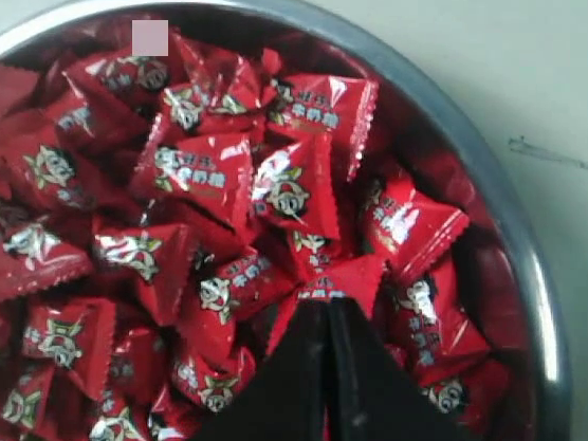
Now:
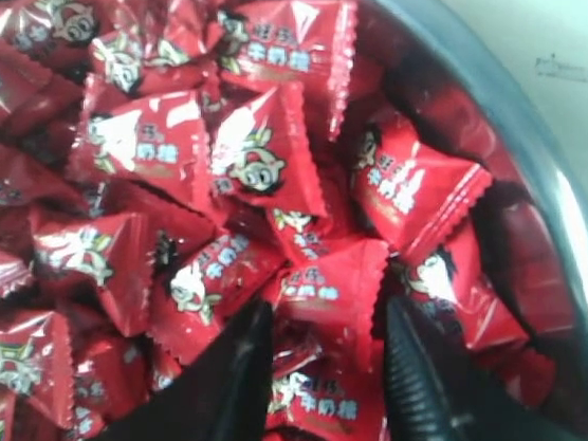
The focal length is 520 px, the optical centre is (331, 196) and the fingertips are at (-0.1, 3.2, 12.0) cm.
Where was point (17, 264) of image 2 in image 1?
[80, 256]
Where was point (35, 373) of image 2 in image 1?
[79, 349]
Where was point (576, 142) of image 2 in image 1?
[535, 204]
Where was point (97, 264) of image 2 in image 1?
[147, 262]
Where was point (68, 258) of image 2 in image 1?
[123, 255]
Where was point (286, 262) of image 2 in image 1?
[297, 281]
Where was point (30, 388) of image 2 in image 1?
[72, 362]
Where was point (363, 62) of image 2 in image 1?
[378, 127]
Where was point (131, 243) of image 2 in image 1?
[176, 248]
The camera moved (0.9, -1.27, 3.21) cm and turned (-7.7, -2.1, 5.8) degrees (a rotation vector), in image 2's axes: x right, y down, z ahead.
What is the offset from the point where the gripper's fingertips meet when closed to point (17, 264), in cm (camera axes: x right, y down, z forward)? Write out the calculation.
Same point in image 1: (80, 256)
Lens distortion: small
Without the rotation = (80, 256) rotated by (7.7, 2.1, -5.8) degrees = (109, 209)
Disparity in x = 109 - 17 = 92 px
Pixels from centre = 109 - 331 = -222 px
Depth = (focal length * move right - pixels from centre * move ahead) / disparity = (520 * 0.9 - (-222) * 3.21) / 92 = (468 - (-712.62)) / 92 = 1180.62 / 92 = 12.8 cm
Right of the camera = (x - centre x) * depth / focal length = (17 - 331) * 12.8 / 520 = -7.7 cm
Down from the camera = (y - centre y) * depth / focal length = (264 - 196) * 12.8 / 520 = 1.7 cm
Offset = (right, down, depth) - fingertips = (-7.7, 1.7, 12.8) - (-0.1, 3.2, 12.0) = (-7.6, -1.5, 0.8) cm
If I closed now, would that point be between the fingertips? no
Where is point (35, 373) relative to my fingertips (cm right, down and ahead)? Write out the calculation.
Same point in image 1: (79, 349)
Lens distortion: small
Without the rotation = (79, 349) rotated by (7.7, 2.1, -5.8) degrees = (122, 296)
Disparity in x = 122 - 35 = 87 px
Pixels from centre = 122 - 331 = -209 px
Depth = (focal length * move right - pixels from centre * move ahead) / disparity = (520 * 0.9 - (-209) * 3.21) / 87 = (468 - (-670.89)) / 87 = 1138.89 / 87 = 13.1 cm
Right of the camera = (x - centre x) * depth / focal length = (35 - 331) * 13.1 / 520 = -7.5 cm
Down from the camera = (y - centre y) * depth / focal length = (373 - 196) * 13.1 / 520 = 4.5 cm
Offset = (right, down, depth) - fingertips = (-7.5, 4.5, 13.1) - (-0.1, 3.2, 12.0) = (-7.4, 1.3, 1.1) cm
If I closed now, would that point be between the fingertips? no
